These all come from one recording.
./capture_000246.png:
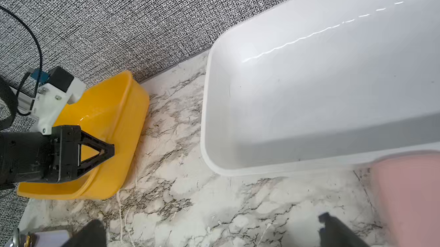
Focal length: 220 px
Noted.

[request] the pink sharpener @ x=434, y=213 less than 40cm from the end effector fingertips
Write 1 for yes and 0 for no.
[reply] 1
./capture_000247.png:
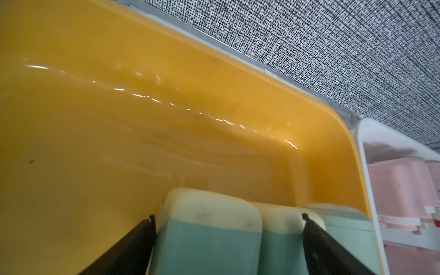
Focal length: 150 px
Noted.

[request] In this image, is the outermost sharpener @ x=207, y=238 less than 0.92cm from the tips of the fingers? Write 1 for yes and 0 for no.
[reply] 0
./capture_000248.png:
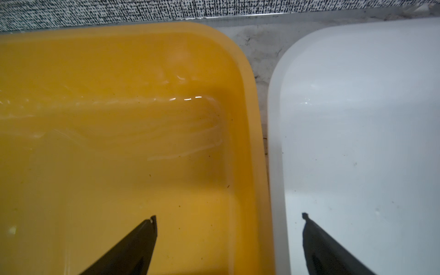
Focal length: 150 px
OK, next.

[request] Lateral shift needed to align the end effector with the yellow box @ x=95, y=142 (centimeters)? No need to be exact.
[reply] Roughly 13cm to the left for the yellow box @ x=95, y=142.
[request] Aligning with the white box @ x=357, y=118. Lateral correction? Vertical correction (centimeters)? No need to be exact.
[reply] It needs 12cm to the right and 4cm up.
